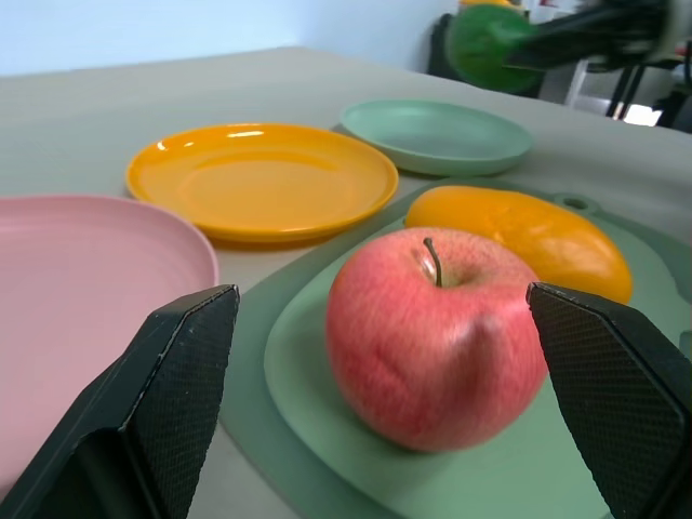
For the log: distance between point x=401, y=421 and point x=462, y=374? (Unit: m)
Just about 0.023 m.

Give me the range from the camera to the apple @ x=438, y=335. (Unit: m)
I'd say 0.113 m.

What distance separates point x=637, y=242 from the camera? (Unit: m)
The camera is 0.291 m from point x=637, y=242.

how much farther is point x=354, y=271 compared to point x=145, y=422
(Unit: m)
My estimate is 0.076 m.

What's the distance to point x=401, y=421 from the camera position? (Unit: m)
Approximately 0.120 m.

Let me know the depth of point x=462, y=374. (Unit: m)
Looks like 0.112 m.

